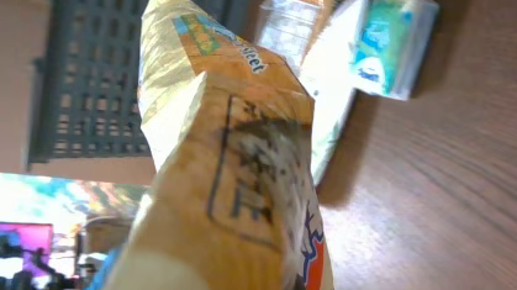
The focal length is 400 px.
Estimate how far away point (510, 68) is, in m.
0.235
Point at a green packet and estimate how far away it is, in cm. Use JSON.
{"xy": [401, 15], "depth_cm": 27.9}
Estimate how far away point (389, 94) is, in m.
0.281
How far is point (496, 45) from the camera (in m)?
0.243
